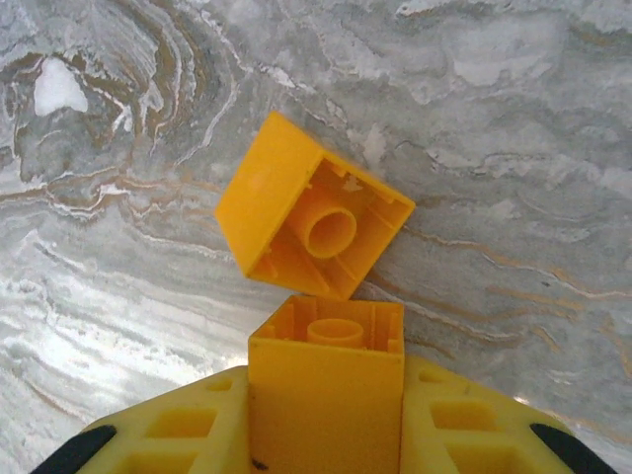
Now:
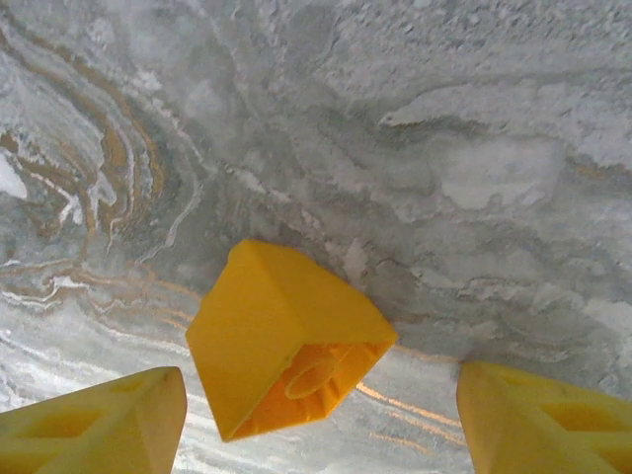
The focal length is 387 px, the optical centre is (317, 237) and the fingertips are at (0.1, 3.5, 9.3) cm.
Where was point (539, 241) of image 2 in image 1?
[550, 112]
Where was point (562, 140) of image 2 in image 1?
[564, 12]
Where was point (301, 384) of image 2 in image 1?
[319, 236]
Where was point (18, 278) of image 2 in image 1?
[69, 189]
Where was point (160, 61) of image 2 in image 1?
out of view
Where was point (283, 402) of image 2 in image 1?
[302, 255]
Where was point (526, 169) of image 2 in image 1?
[532, 42]
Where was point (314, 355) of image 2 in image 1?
[332, 195]
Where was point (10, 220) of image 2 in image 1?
[70, 133]
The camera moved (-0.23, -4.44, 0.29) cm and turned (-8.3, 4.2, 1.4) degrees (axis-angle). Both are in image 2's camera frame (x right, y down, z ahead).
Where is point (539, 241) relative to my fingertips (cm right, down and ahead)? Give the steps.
Match in image 1: (550, 112)
Lens distortion: small
With the camera's turn undone = (550, 112) rotated by (8.3, -4.2, -1.4) degrees = (522, 48)
Shift in y = 48 - 241 = -193 px
Pixels from centre = 48 - 237 = -189 px
Depth = (focal length · move down - pixels from centre · move ahead) / shift = (387 · (-4.44) - (-189) · 0.29) / (-193) = (-1718.28 - (-54.81)) / (-193) = -1663.47 / (-193) = 8.6 cm
Right of the camera = (x - centre x) · depth / focal length = (539 - 317) · 8.6 / 387 = 4.9 cm
Down from the camera = (y - centre y) · depth / focal length = (241 - 237) · 8.6 / 387 = 0.1 cm
Offset = (right, down, depth) - fingertips = (4.9, 0.1, 8.6) - (0.1, 3.5, 9.3) = (4.8, -3.4, -0.7) cm
Between the fingers? no
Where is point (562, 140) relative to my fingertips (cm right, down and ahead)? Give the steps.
Match in image 1: (564, 12)
Lens distortion: small
With the camera's turn undone = (564, 12) rotated by (8.3, -4.2, -1.4) degrees = (542, -64)
Shift in y = -64 - 140 = -204 px
Pixels from centre = -64 - 237 = -301 px
Depth = (focal length · move down - pixels from centre · move ahead) / shift = (387 · (-4.44) - (-301) · 0.29) / (-204) = (-1718.28 - (-87.29)) / (-204) = -1630.99 / (-204) = 8.0 cm
Right of the camera = (x - centre x) · depth / focal length = (562 - 317) · 8.0 / 387 = 5.1 cm
Down from the camera = (y - centre y) · depth / focal length = (140 - 237) · 8.0 / 387 = -2.0 cm
Offset = (right, down, depth) - fingertips = (5.1, -2.0, 8.0) - (0.1, 3.5, 9.3) = (5.0, -5.5, -1.3) cm
Between the fingers? no
